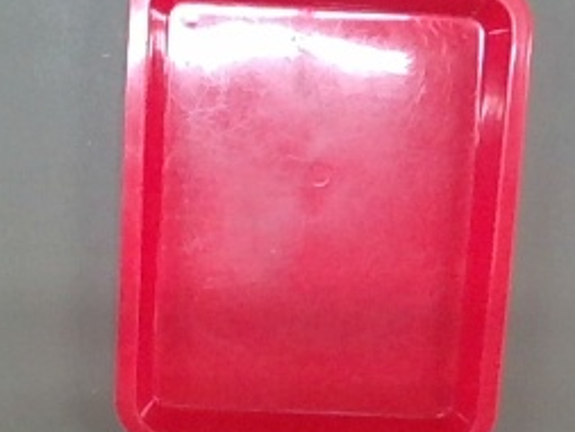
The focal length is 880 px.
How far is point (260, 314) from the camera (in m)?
0.62
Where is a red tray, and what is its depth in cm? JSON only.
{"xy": [326, 114], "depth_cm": 60.7}
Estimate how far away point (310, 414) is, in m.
0.63
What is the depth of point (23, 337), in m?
0.63
